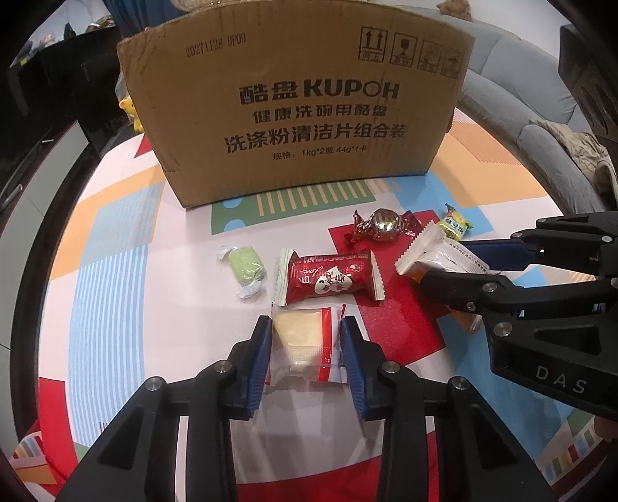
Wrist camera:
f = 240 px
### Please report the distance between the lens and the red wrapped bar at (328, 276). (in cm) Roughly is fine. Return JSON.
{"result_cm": 13}

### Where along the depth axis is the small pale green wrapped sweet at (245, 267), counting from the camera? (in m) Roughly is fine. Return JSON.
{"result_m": 0.14}

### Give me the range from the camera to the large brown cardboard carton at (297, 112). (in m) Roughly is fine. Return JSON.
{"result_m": 0.13}

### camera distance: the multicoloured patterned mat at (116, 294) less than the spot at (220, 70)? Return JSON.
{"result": false}

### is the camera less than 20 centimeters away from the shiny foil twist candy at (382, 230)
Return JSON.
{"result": true}

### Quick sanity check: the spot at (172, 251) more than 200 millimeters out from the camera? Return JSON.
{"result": false}

